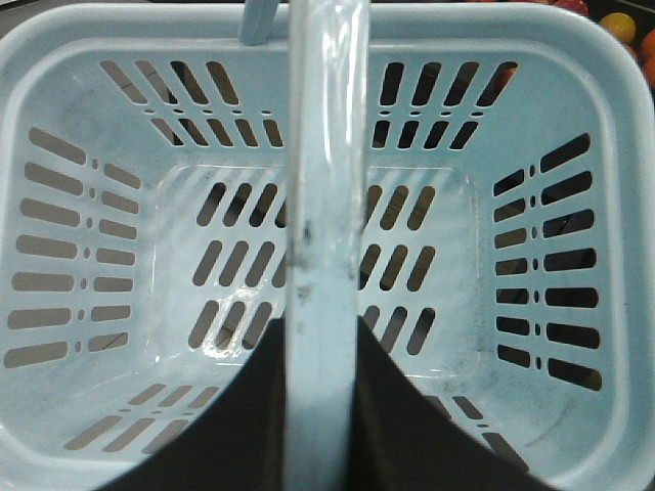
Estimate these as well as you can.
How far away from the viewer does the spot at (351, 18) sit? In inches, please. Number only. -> 4
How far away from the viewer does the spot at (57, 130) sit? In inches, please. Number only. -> 10
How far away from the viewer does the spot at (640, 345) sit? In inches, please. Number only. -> 7
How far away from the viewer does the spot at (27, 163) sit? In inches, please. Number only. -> 9
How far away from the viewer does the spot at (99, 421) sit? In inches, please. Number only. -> 10
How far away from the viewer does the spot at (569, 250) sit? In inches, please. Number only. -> 9
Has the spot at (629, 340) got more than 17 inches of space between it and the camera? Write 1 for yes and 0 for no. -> 0
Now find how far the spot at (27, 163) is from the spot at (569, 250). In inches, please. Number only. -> 10
